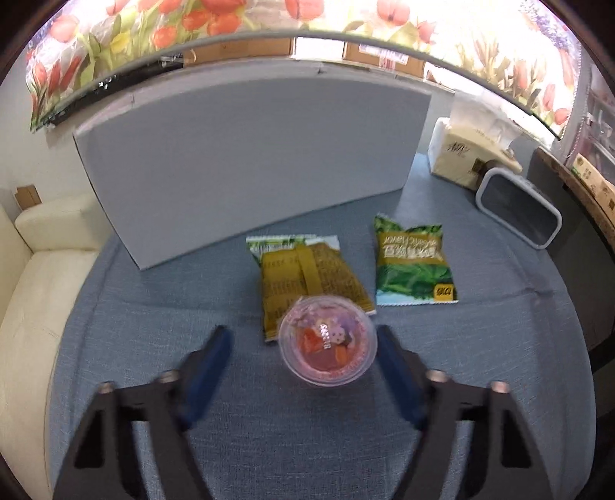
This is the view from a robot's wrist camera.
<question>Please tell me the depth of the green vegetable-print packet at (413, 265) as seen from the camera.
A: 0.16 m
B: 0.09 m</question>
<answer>A</answer>
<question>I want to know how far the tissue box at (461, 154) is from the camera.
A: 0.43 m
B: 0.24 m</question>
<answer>B</answer>
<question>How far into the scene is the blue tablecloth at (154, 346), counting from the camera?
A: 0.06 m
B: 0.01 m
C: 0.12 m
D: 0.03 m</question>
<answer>C</answer>
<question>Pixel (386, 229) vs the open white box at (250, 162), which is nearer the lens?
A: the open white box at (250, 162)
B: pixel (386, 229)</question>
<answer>A</answer>
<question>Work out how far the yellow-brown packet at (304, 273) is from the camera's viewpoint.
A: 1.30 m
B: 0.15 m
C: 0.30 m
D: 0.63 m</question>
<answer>B</answer>
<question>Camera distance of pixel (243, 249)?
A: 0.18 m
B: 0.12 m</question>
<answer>A</answer>
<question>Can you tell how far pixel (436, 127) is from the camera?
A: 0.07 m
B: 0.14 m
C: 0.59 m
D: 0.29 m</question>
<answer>D</answer>
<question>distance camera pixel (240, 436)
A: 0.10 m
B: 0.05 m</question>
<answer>A</answer>
